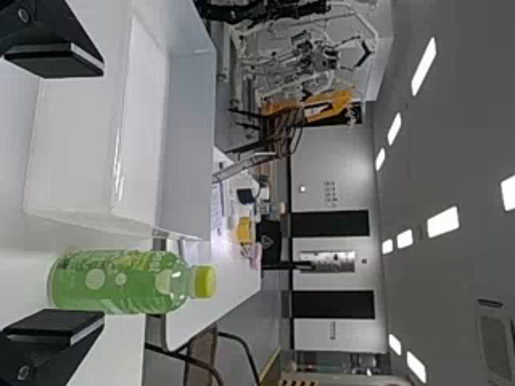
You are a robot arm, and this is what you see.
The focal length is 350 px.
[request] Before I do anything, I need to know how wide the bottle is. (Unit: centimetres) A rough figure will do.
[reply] Something like 6 cm.
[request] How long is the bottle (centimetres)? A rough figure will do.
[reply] Probably 15 cm.
